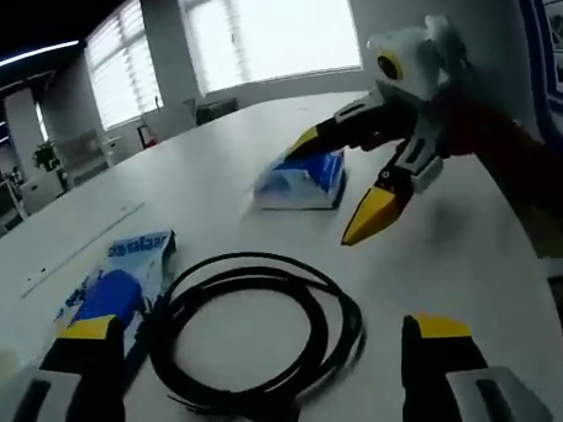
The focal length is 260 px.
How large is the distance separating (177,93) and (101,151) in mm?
1197

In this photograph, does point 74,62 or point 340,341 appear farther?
point 74,62

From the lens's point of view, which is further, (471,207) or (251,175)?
(251,175)

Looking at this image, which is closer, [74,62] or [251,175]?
[251,175]

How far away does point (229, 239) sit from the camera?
0.930 ft

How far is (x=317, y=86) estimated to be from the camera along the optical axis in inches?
84.15

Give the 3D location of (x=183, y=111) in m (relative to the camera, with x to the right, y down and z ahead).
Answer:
(-0.772, -0.780, 1.855)

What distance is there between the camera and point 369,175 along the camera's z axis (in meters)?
0.363

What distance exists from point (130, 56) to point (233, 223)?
153.90 inches

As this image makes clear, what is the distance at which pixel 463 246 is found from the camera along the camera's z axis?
196mm

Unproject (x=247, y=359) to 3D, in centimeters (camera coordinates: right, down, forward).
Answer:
(-2.1, 9.8, 15.1)

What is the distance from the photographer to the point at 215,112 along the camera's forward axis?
2.191 meters

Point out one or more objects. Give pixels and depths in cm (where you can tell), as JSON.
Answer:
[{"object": "blue tissue pack", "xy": [305, 182], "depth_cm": 29.6}, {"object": "flat blue-and-white packet", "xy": [120, 280], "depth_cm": 21.7}, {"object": "black cable coil", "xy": [346, 311]}, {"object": "white table", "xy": [484, 268], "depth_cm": 16.7}]

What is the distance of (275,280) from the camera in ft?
0.676

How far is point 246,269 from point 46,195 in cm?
319.6

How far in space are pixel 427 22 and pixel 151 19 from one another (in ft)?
11.763

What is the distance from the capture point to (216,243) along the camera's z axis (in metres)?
0.283

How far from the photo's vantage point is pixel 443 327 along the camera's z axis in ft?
0.260
